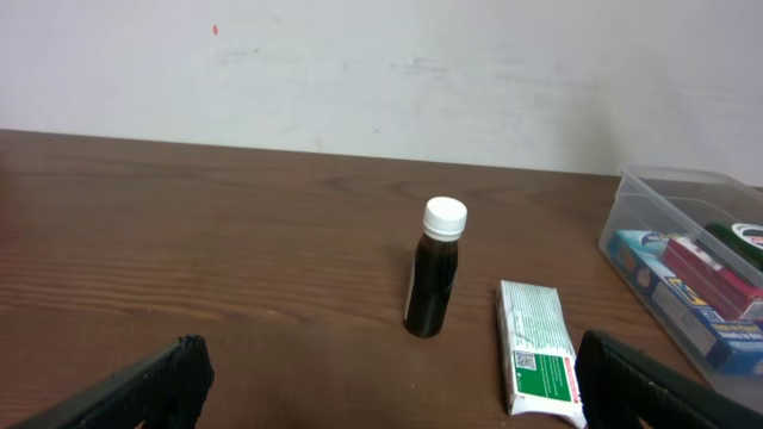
Suppose a camera move to centre the container at pixel x=637, y=240 is too small. Which side of centre will the container at pixel x=637, y=240 still be on, left or right?
Answer: right
Suppose a toy car drives from the container at pixel x=637, y=240 straight to the photo's right side. Does it have to cross the middle of the photo?
Answer: no
